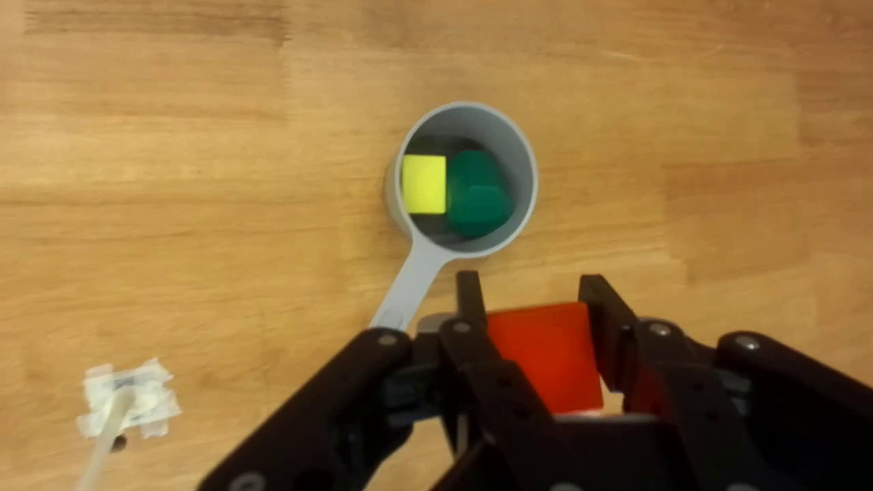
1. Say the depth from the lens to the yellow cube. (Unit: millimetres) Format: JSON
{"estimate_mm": 293}
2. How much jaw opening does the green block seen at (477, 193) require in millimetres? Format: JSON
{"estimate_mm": 36}
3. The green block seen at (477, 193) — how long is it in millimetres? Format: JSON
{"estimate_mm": 52}
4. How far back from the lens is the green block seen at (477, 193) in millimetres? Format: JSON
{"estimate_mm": 289}
